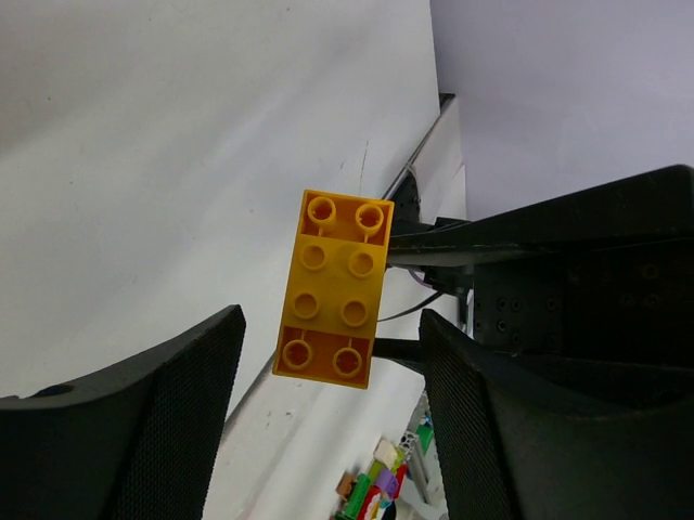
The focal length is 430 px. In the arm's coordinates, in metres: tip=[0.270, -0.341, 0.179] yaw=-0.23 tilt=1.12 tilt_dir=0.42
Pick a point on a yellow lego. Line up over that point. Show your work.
Yellow lego: pixel (343, 233)
Spot straight below the gripper: (76, 245)
Gap right in the image ≈ 0.004 m
Gap up in the image ≈ 0.029 m
Image right, in the arm's axes = (cos(yaw), sin(yaw)) = (cos(-0.23), sin(-0.23)) = (0.974, -0.228)
Image up, in the arm's axes = (-sin(yaw), cos(yaw)) = (0.228, 0.974)
Move = gap right * image right + gap up * image up = 0.004 * (0.974, -0.228) + 0.029 * (0.228, 0.974) = (0.011, 0.027) m
Target = tip + move = (0.270, -0.341) + (0.011, 0.027) = (0.281, -0.314) m
Distance to move = sqrt(0.011^2 + 0.027^2) = 0.029 m
Lined up already (within 0.02 m)? 0.029 >= 0.02, so no
